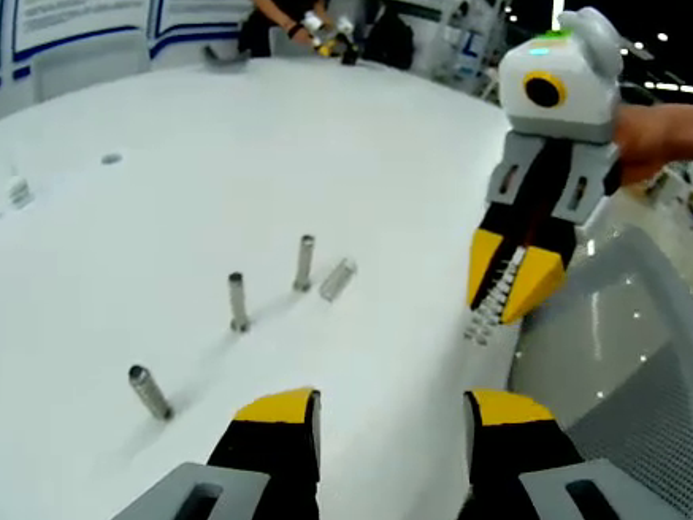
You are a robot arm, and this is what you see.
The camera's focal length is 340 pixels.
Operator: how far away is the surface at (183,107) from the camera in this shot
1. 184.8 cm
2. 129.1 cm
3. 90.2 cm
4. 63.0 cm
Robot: 4. 63.0 cm
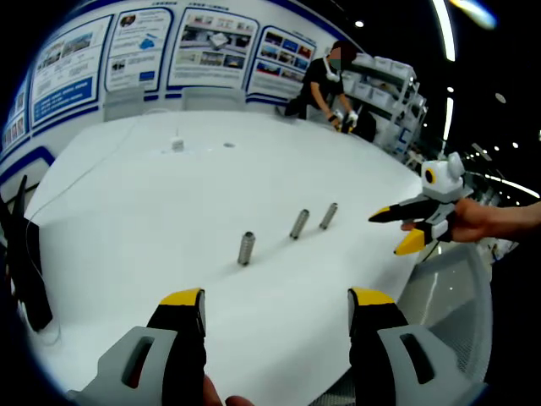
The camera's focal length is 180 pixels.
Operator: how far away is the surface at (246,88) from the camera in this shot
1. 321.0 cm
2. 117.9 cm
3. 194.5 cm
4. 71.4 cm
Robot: 3. 194.5 cm
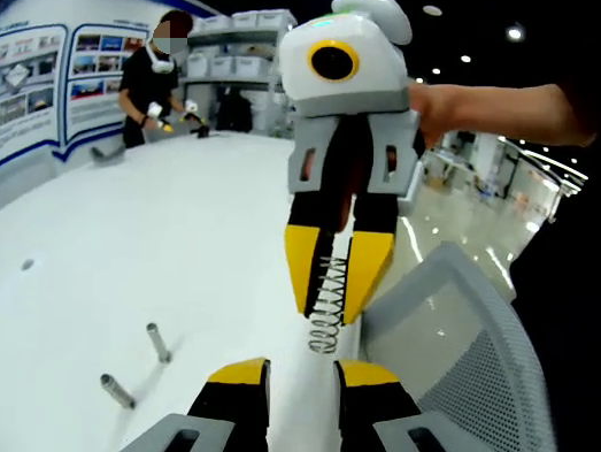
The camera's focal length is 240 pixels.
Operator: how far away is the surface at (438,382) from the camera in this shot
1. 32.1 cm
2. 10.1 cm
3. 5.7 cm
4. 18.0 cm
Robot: 4. 18.0 cm
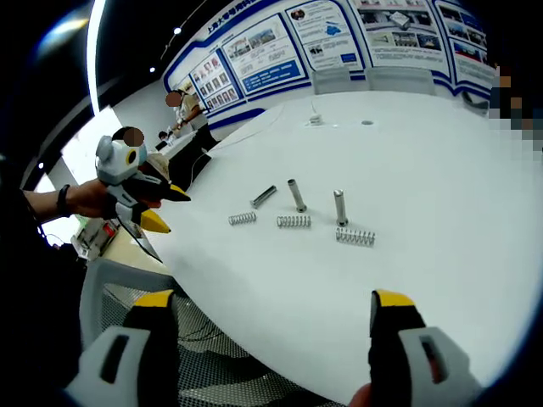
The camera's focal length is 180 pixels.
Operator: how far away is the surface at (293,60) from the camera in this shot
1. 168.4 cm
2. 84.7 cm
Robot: 1. 168.4 cm
